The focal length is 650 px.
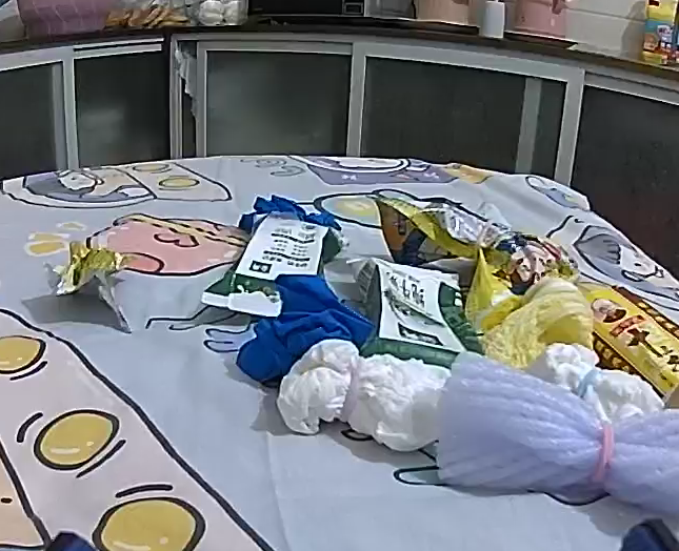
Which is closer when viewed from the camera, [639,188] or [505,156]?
[639,188]

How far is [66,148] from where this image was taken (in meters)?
1.746

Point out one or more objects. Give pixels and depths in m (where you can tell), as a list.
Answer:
- blue glove (302, 328): 0.335 m
- cartoon-print tablecloth (107, 375): 0.356 m
- lilac foam net (592, 444)

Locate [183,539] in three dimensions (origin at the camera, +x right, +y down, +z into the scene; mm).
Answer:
(-63, 104, 237)

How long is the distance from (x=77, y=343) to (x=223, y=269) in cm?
15.2

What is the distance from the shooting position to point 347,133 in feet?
5.698

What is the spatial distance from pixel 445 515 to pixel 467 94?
4.666 ft

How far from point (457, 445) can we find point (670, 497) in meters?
0.100

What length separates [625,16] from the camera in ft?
5.731

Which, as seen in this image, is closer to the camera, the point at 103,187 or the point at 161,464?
the point at 161,464

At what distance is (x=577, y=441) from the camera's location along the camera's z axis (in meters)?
0.262

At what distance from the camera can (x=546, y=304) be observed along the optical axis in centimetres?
39.8

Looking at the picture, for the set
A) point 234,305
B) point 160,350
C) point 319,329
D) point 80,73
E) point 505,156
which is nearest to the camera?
point 319,329

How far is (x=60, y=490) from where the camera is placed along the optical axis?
263mm

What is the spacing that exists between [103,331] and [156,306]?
0.049 m

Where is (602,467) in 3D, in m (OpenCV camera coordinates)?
(0.116, 0.082, 0.258)

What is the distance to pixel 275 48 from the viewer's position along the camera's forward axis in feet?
5.885

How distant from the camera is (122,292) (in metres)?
0.467
